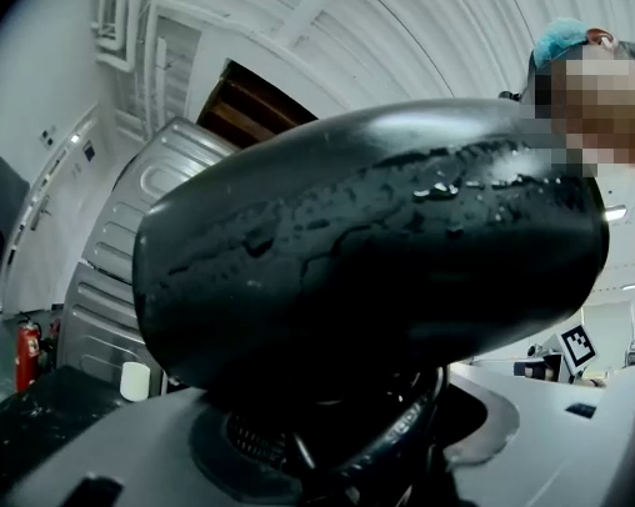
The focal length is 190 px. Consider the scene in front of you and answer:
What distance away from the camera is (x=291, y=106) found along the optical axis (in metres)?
1.488

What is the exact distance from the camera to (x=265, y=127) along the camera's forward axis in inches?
62.97

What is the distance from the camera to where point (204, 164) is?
2.961 feet

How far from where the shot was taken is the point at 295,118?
1.509 m

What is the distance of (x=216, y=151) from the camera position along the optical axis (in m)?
0.942

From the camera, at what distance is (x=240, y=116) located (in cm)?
147.9

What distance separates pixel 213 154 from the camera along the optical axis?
93.0 cm

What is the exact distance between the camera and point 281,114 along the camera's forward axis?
1449 mm

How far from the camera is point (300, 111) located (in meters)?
1.538
